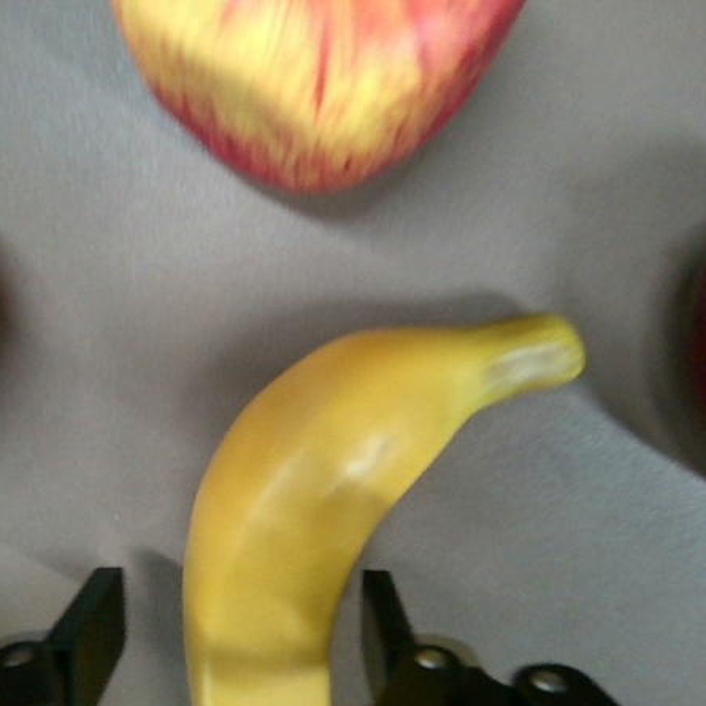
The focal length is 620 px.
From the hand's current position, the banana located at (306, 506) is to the right.
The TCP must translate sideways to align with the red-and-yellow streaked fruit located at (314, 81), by 1.5 cm to the right.
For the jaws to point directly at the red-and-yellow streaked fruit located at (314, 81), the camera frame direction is up.
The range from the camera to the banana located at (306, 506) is 12.0 cm.
